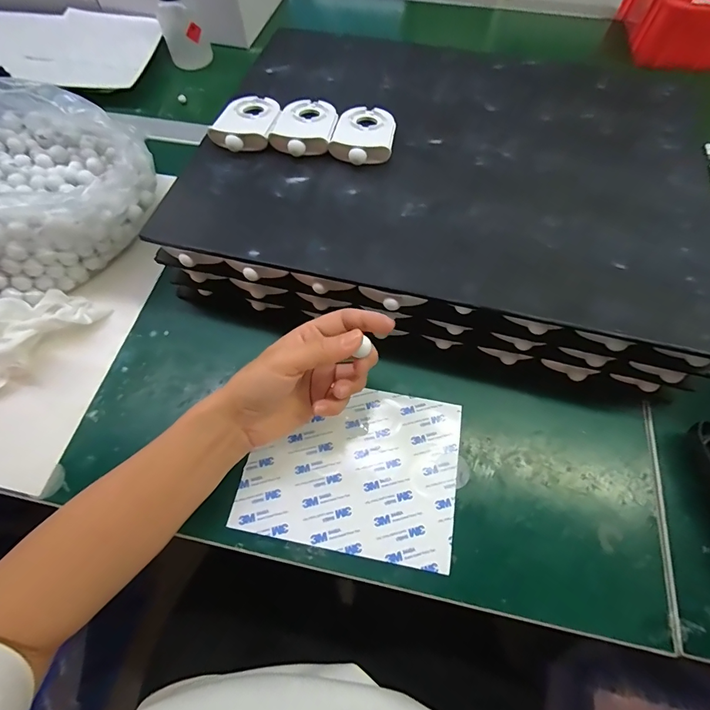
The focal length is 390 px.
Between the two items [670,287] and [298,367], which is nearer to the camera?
[298,367]

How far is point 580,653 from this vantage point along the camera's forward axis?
2.524 feet

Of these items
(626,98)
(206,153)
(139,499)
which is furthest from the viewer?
(626,98)

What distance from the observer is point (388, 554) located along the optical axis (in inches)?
11.81

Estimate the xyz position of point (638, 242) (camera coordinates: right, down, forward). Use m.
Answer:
(0.239, -0.095, 0.331)

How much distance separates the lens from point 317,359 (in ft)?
0.889

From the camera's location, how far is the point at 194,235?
337 mm

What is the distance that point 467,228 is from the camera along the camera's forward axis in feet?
1.118

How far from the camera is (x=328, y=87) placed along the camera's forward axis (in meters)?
0.439

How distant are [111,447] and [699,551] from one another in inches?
19.10

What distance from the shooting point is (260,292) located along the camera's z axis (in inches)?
14.44

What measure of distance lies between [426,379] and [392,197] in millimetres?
171

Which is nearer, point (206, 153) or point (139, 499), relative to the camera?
point (139, 499)

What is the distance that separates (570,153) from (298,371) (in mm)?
344

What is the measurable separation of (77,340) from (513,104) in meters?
0.506

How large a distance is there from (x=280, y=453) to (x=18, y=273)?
11.74 inches

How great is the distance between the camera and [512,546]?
0.306 m

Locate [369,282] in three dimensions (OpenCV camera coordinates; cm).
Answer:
(1.2, -5.9, 31.9)

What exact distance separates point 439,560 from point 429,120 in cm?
41.4

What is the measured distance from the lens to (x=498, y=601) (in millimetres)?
289

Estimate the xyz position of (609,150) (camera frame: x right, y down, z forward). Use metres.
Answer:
(0.247, -0.198, 0.382)

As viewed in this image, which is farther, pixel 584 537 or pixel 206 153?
pixel 206 153

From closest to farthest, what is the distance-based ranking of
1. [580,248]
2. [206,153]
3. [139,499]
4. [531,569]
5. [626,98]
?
[139,499] < [531,569] < [580,248] < [206,153] < [626,98]
